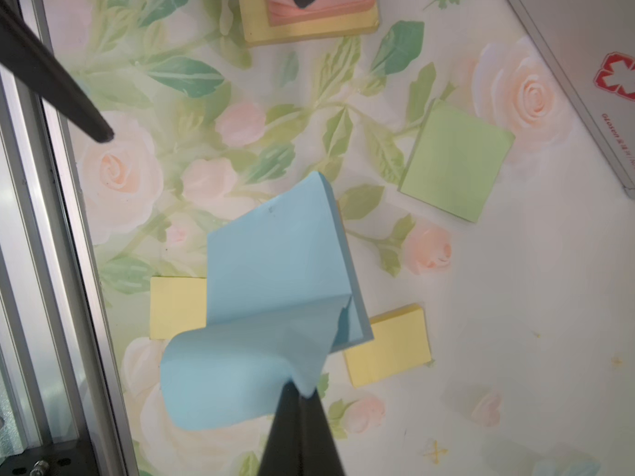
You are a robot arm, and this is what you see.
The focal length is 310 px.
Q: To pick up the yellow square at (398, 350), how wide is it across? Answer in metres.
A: Approx. 0.078 metres.
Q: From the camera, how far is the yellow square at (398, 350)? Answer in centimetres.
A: Approx. 28.8 centimetres.
